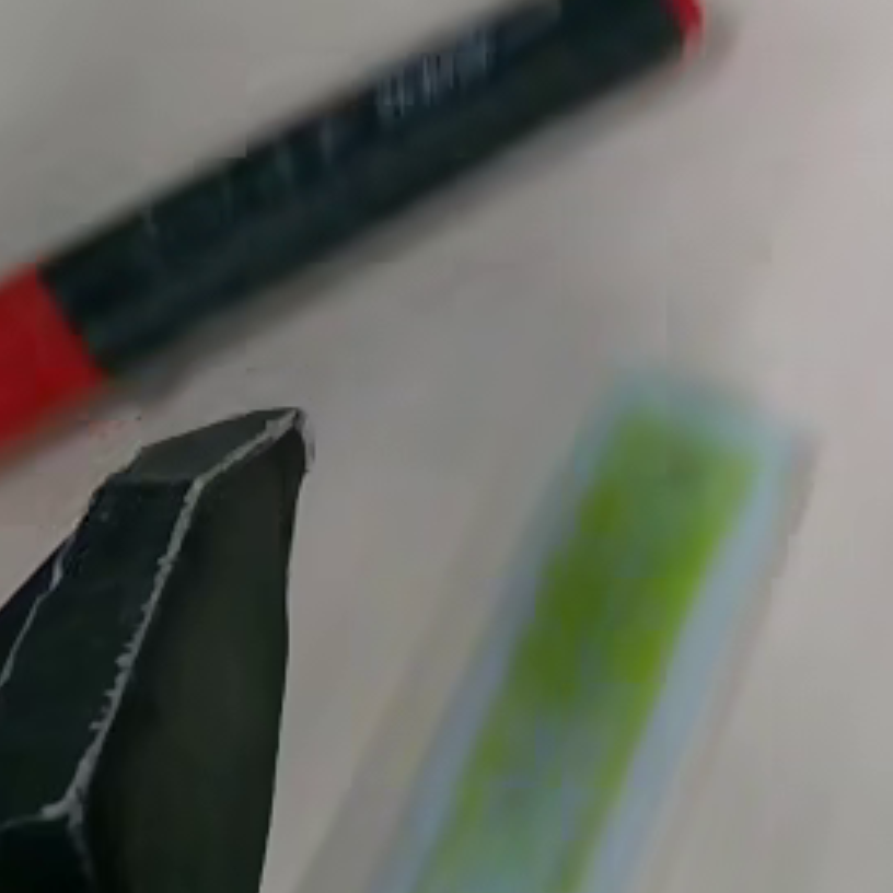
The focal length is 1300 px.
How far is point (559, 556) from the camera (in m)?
0.16
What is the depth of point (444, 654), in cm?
15.6
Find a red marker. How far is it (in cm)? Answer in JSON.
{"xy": [70, 323], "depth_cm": 16.4}
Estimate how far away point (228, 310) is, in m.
0.17
